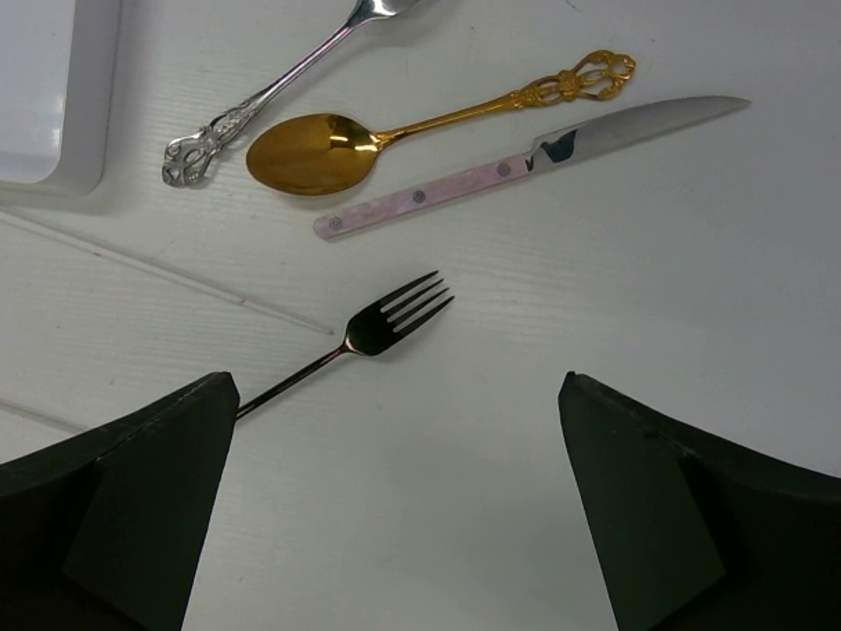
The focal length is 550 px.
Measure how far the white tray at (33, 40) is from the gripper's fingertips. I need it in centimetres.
Approximately 29.7 cm.
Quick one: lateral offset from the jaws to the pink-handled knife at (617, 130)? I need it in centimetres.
11.6 cm to the right.
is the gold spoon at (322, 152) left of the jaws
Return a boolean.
true
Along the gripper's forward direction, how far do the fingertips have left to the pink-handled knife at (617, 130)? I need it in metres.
About 0.176 m along the axis.
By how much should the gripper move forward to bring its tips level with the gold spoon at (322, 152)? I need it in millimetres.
Approximately 153 mm.
